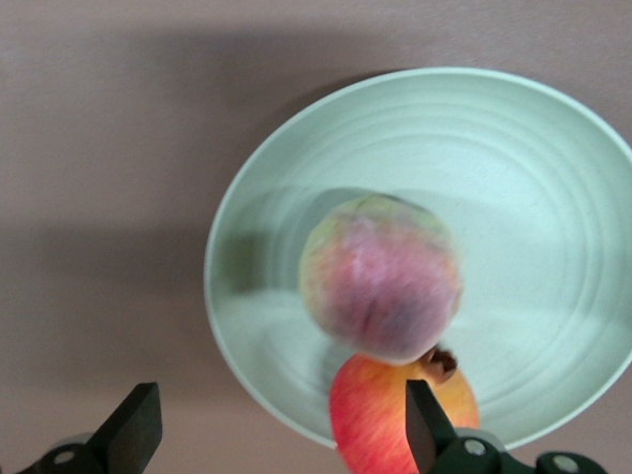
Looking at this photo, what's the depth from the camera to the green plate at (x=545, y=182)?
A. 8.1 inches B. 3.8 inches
A. 8.1 inches

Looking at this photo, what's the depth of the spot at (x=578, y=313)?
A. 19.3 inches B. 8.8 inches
B. 8.8 inches

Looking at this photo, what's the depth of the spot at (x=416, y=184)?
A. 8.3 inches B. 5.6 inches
A. 8.3 inches

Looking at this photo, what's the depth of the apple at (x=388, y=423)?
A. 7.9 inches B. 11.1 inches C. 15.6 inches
A. 7.9 inches

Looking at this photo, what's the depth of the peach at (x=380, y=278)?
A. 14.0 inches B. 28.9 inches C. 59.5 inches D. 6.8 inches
D. 6.8 inches

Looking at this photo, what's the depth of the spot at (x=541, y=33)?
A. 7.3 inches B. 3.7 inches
A. 7.3 inches

